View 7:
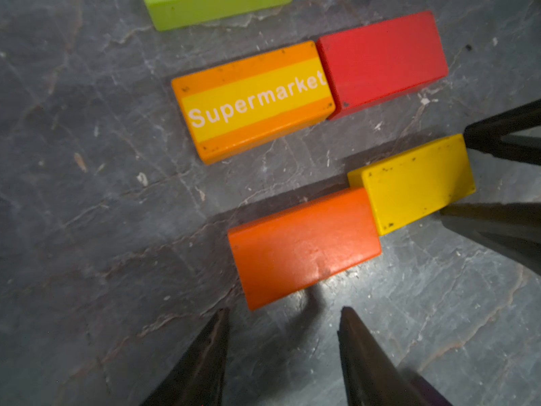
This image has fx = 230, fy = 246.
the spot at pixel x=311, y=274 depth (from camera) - 9.1 centimetres
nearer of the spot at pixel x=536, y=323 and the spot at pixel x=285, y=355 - The spot at pixel x=285, y=355
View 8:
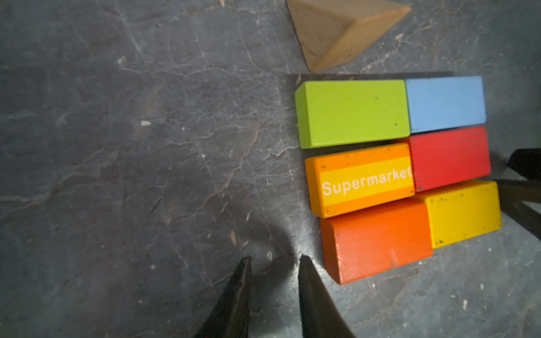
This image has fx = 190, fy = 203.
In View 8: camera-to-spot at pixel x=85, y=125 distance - 8.2 centimetres
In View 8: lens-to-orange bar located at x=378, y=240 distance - 9.9 centimetres
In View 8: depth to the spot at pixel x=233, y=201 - 9.6 centimetres
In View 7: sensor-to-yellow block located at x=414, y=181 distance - 10.1 centimetres
